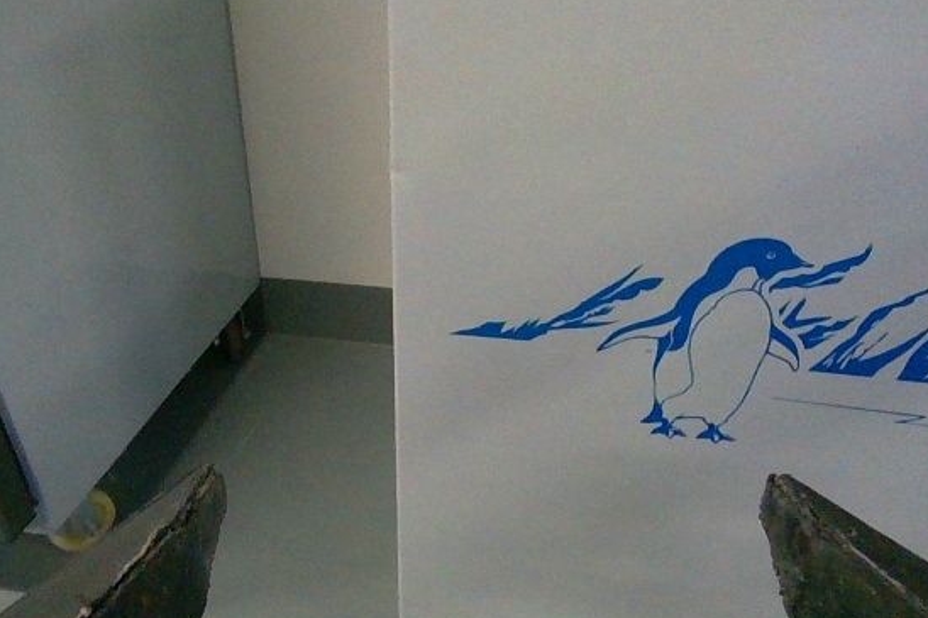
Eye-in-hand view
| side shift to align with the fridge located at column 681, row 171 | 11.3cm right |
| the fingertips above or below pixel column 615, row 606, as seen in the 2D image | above |
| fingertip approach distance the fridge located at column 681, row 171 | 24.9cm |
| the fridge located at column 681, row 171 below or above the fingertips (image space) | above |
